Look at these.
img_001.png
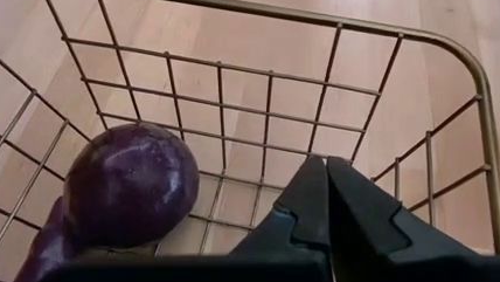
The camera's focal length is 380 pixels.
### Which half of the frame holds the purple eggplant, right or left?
Left.

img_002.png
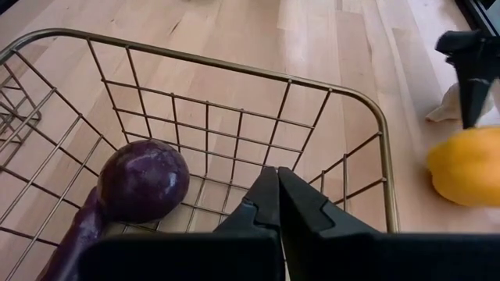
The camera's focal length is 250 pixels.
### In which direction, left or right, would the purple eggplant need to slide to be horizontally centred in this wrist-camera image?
Right.

